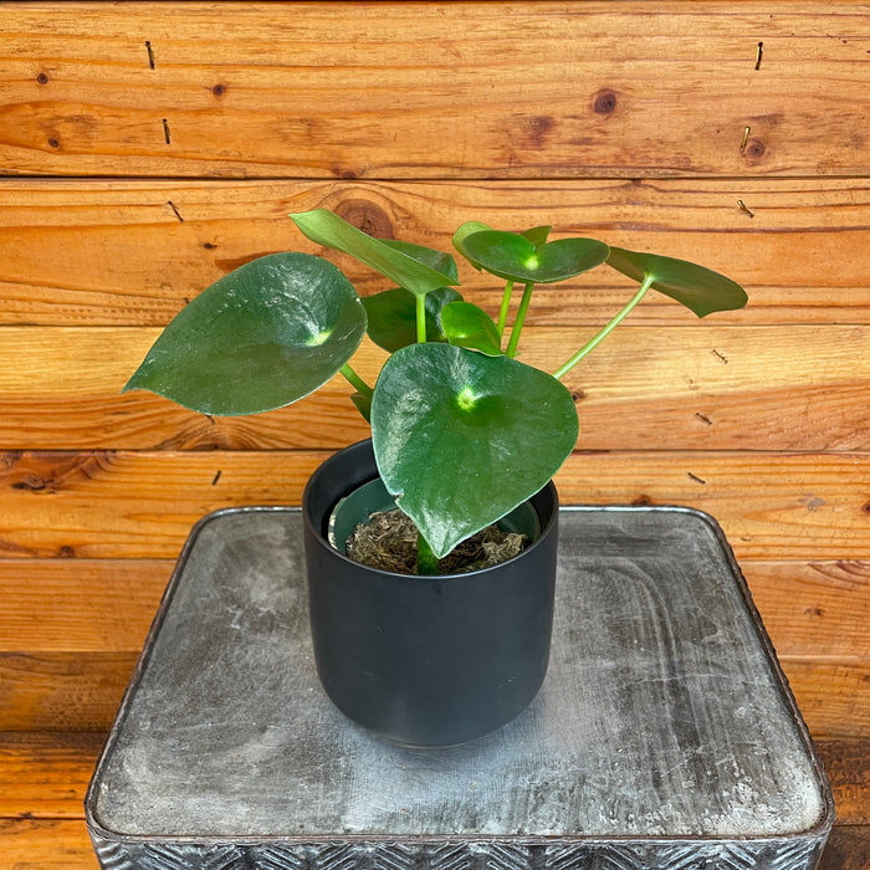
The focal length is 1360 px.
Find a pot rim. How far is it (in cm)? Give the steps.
Pixel: (424, 578)
Edge pixels: (305, 523), (551, 533)
Size in the image = sqrt((551 - 305)^2 + (533 - 523)^2) = 246 px
Physical size: about 12.5 cm
Distance = focal length * physical size / size in the image = 1360 * 12.5 / 246 = 69.1 cm
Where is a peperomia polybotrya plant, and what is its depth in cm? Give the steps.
Pixel: (433, 363)
Edge pixels: (149, 353), (741, 303)
Size in the image = sqrt((741 - 149)^2 + (353 - 303)^2) = 594 px
Physical size: about 27.2 cm
Distance = focal length * physical size / size in the image = 1360 * 27.2 / 594 = 62.3 cm
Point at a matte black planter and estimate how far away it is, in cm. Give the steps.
Pixel: (426, 625)
Edge pixels: (305, 543), (533, 697)
Size in the image = sqrt((533 - 305)^2 + (697 - 543)^2) = 275 px
Physical size: about 14.0 cm
Distance = focal length * physical size / size in the image = 1360 * 14.0 / 275 = 69.2 cm
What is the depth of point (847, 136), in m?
0.852
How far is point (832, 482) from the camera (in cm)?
97.6
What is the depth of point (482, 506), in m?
0.576
